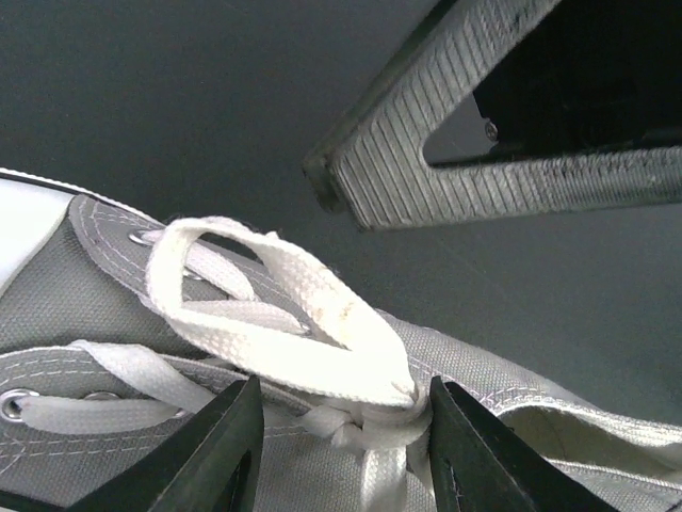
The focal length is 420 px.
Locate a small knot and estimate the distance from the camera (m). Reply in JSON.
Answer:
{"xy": [362, 432], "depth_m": 0.089}

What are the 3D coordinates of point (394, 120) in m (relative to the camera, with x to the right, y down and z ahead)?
(0.009, -0.023, 0.069)

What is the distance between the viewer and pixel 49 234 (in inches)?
4.10

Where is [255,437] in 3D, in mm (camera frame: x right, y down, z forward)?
(-18, 38, 89)

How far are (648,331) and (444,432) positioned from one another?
236mm

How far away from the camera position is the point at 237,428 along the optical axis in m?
0.074

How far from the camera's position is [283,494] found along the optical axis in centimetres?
10.4

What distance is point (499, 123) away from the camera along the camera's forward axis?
11.9 centimetres

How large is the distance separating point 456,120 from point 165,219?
0.190 meters

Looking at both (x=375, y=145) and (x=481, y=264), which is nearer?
(x=375, y=145)

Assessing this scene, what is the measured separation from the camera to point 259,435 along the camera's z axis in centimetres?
9.3

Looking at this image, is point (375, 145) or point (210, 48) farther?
point (210, 48)

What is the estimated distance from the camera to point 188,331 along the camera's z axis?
8.3cm

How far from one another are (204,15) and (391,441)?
233 mm

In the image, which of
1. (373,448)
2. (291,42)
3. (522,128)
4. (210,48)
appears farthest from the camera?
(291,42)

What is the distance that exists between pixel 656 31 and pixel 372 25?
240 mm

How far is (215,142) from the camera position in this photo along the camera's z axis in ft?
0.628

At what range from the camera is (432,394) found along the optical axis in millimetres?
91
